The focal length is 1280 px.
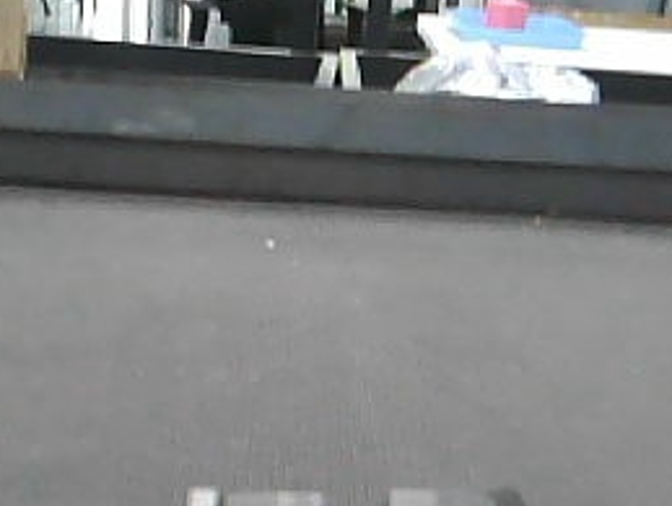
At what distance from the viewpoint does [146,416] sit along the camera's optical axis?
0.571 meters

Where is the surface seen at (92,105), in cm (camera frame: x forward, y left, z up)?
(113.8, 21.6, 13.1)

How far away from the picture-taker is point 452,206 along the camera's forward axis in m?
1.169

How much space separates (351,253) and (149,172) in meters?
0.320

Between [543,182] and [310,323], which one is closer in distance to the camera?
[310,323]

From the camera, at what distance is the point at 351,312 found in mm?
745

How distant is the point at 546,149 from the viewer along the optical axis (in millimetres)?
1207

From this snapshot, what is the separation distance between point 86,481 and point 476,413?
187 millimetres

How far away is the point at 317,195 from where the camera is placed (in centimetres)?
118.8

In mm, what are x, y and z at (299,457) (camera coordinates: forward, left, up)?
(600, 17, -96)

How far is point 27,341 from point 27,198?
0.355 meters

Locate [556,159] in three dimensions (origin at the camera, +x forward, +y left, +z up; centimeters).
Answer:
(120.1, -20.7, 8.8)

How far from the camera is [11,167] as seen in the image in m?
1.107

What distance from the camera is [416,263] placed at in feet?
2.734

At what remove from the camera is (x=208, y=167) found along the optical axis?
117.1 cm

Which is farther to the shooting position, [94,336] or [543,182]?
[543,182]

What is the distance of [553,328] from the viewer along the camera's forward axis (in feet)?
2.841

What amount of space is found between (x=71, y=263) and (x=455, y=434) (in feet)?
0.783

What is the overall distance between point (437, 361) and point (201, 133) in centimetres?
55.5

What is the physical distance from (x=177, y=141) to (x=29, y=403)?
0.633 metres
